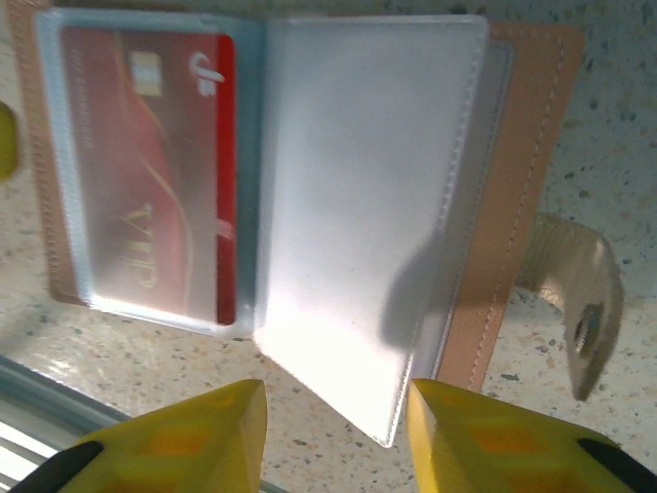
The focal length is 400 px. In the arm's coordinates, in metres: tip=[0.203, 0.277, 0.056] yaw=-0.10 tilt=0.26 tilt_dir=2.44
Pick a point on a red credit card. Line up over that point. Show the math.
Red credit card: at (154, 98)
Going straight down, the gripper lands at: (350, 354)
Error right in the picture ≈ -0.056 m
Error up in the picture ≈ 0.069 m
Picture right, in the arm's axes = (cos(yaw), sin(yaw)) = (cos(-0.10), sin(-0.10)) = (0.995, -0.100)
Picture up, in the arm's axes = (-sin(yaw), cos(yaw)) = (0.100, 0.995)
Move = error right × picture right + error up × picture up = -0.056 × (0.995, -0.100) + 0.069 × (0.100, 0.995) = (-0.049, 0.074) m
Goal = tip + move = (0.203, 0.277) + (-0.049, 0.074) = (0.154, 0.351) m
Length of the move = √((-0.049)² + 0.074²) = 0.089 m
Lined up to begin with (within 0.02 m)? 0.089 ≥ 0.02, so no
